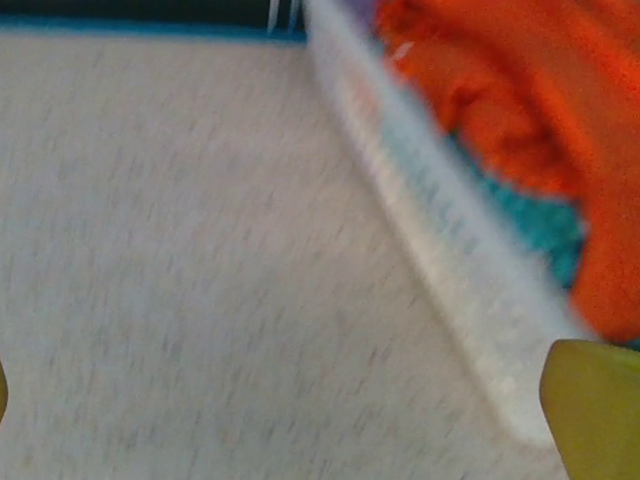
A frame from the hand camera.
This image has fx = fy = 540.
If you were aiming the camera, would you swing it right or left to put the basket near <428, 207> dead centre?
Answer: right
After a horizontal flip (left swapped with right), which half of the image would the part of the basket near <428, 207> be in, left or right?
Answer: left
